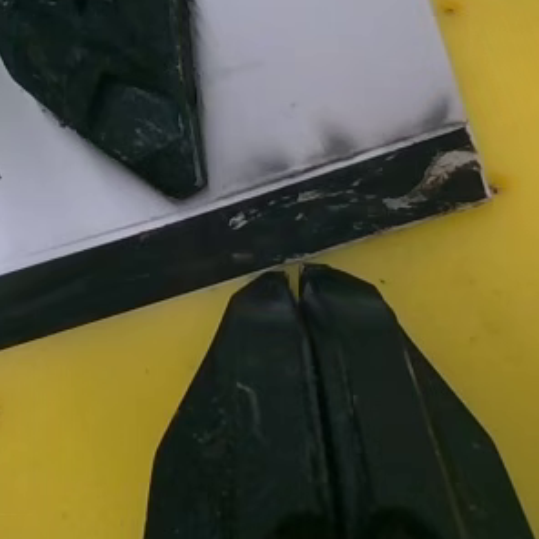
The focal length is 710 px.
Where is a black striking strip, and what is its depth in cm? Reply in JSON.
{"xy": [425, 179], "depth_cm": 10.2}
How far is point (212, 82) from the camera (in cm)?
10.4
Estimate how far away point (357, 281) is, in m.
0.093
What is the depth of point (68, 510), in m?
0.095
